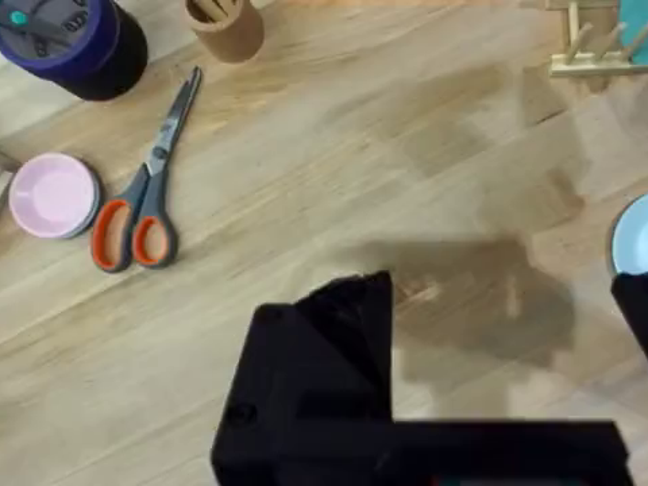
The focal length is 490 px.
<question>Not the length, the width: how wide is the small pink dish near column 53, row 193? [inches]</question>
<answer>3.4 inches</answer>
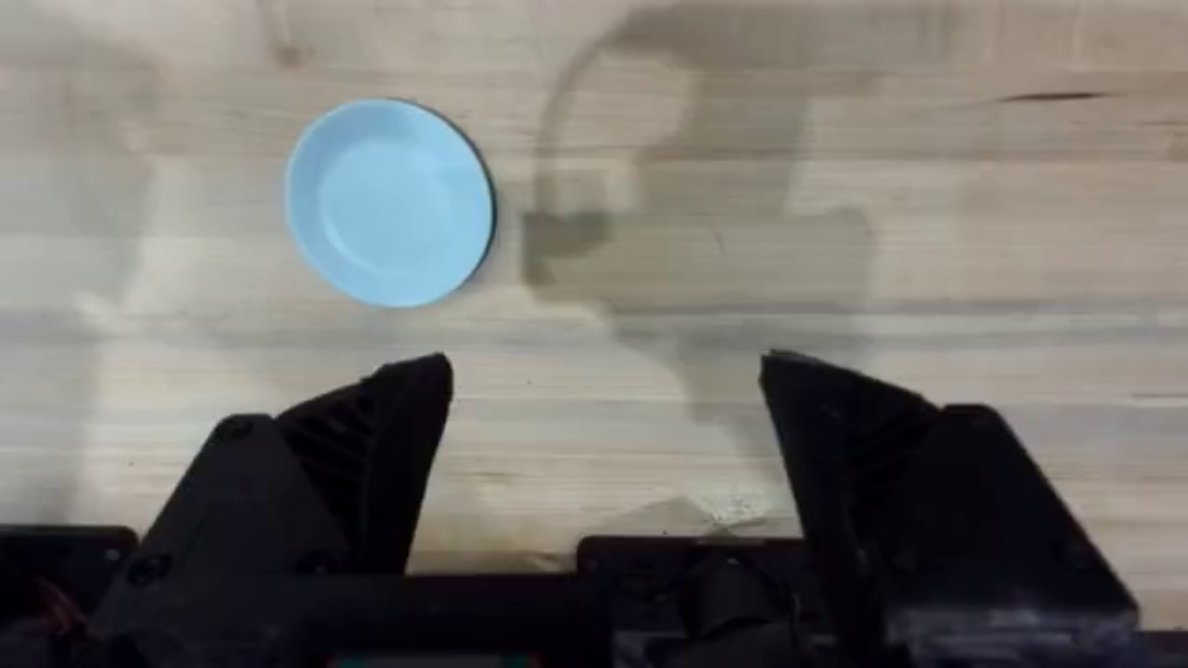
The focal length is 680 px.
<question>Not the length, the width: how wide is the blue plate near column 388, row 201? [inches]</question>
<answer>4.6 inches</answer>
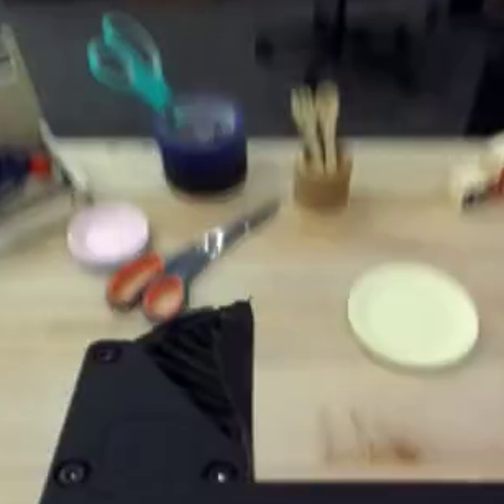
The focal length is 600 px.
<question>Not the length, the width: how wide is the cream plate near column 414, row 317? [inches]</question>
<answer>4.7 inches</answer>
